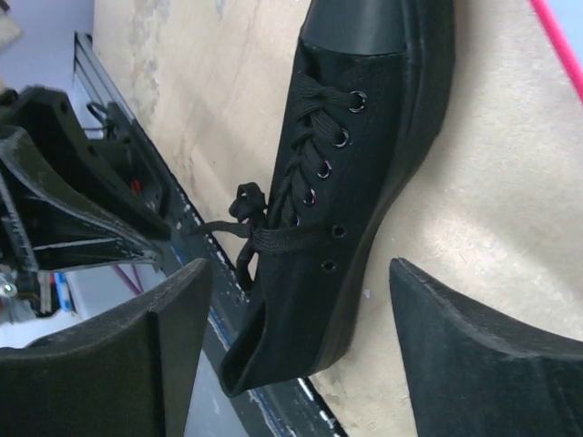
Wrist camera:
How far away from the viewer does pixel (15, 32) sit in centimetres? Number only.
20.2
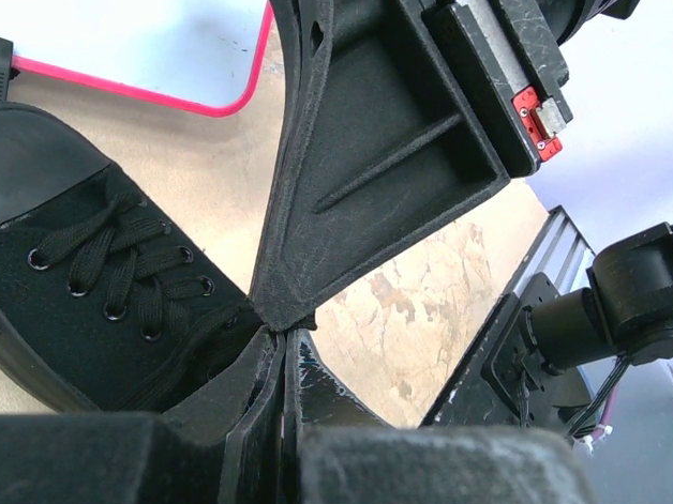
How far away from the viewer does pixel (0, 473) sit in centimetres? Number only.
2.9
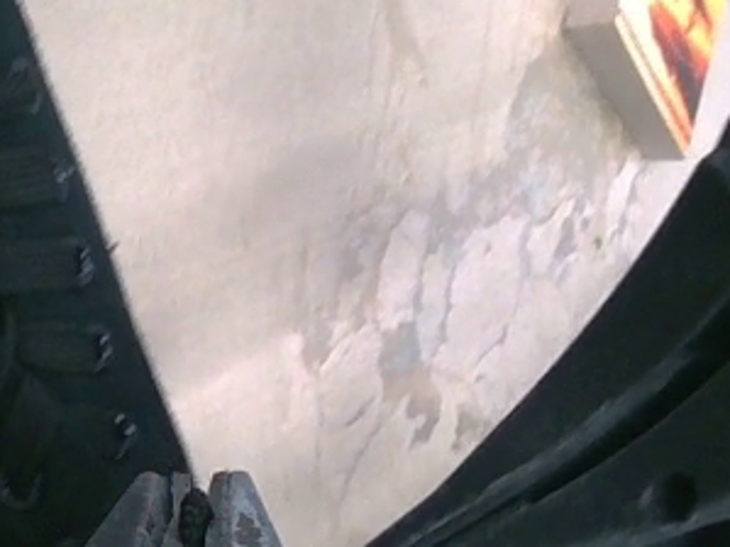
How far away from the viewer does pixel (606, 199) sit in centimetres? Number only.
48.7
